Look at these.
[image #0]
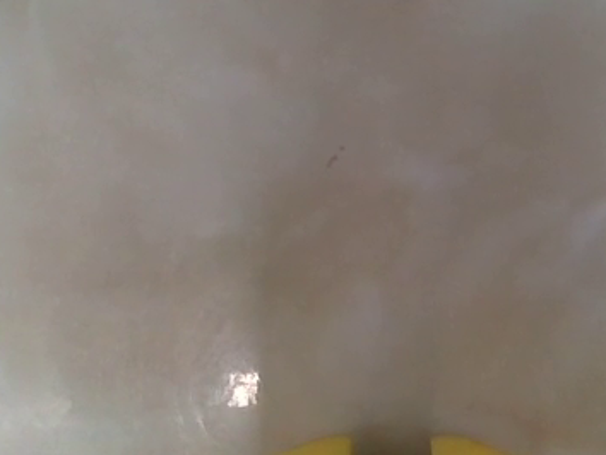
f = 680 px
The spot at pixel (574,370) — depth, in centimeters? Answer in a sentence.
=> The photo places the spot at pixel (574,370) at a depth of 8.4 centimeters.
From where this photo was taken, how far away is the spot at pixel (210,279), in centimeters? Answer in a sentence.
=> The distance between the lens and the spot at pixel (210,279) is 9.1 centimeters.
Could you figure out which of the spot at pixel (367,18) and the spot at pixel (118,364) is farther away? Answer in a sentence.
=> Between the spot at pixel (367,18) and the spot at pixel (118,364), the more distant from the lens is the spot at pixel (118,364).
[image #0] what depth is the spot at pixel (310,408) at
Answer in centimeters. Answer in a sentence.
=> The distance from the camera to the spot at pixel (310,408) is 9.3 centimeters.
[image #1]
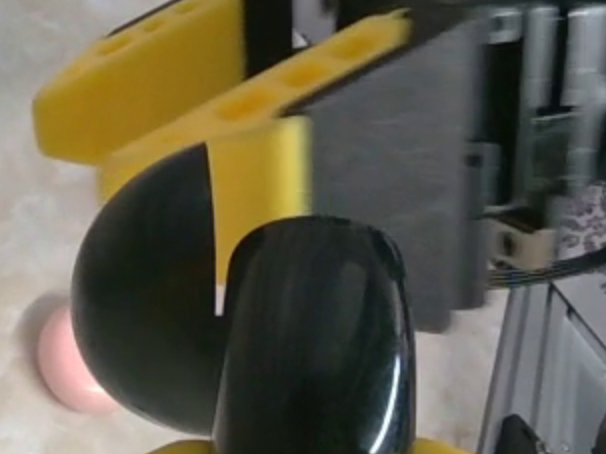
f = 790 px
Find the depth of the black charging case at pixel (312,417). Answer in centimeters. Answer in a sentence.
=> The range from the camera to the black charging case at pixel (312,417) is 7.1 centimeters.
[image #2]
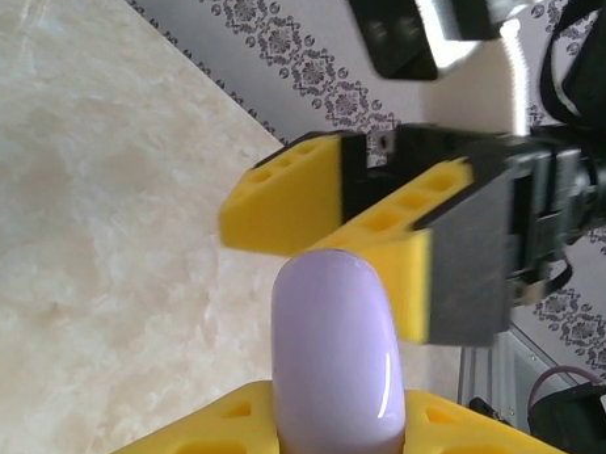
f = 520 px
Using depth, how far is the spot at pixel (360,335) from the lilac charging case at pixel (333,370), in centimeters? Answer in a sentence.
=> Measured in 3D, the distance from the spot at pixel (360,335) to the lilac charging case at pixel (333,370) is 0.6 centimeters.
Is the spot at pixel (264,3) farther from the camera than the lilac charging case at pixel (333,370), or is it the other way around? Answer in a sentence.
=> Between the spot at pixel (264,3) and the lilac charging case at pixel (333,370), the object deeper in the scene is the spot at pixel (264,3).
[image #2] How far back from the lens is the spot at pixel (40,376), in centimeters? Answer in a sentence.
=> The spot at pixel (40,376) sits 31.6 centimeters from the camera.
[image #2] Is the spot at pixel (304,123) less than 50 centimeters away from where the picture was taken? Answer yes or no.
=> no
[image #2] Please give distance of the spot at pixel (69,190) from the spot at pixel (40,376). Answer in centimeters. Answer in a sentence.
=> Going straight from the spot at pixel (69,190) to the spot at pixel (40,376) covers 15.6 centimeters.
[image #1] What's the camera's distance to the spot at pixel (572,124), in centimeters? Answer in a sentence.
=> The camera is separated from the spot at pixel (572,124) by 15.8 centimeters.
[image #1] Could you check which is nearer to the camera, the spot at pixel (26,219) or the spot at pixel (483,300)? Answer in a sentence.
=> Checking the spot at pixel (26,219) against the spot at pixel (483,300), the one with less depth is the spot at pixel (483,300).
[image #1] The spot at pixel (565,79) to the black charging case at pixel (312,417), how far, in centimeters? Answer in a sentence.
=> The spot at pixel (565,79) and the black charging case at pixel (312,417) are 10.8 centimeters apart.
